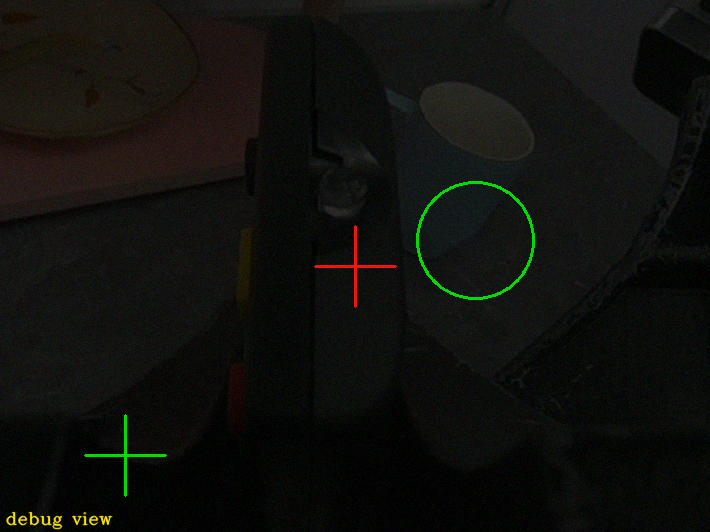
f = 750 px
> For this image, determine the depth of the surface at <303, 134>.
~7.1 cm.
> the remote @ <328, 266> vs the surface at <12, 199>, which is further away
The surface at <12, 199>.
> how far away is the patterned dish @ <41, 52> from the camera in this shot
~50.9 cm.
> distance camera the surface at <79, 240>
~46.6 cm.
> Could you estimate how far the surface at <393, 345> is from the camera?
~6.4 cm.
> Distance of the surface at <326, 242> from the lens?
~6.7 cm.
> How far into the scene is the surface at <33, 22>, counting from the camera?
~52.8 cm.
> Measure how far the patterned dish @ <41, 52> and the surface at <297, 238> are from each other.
~51.4 cm.
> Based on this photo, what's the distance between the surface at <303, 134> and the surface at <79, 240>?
~42.9 cm.
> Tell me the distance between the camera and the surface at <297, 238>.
~6.7 cm.
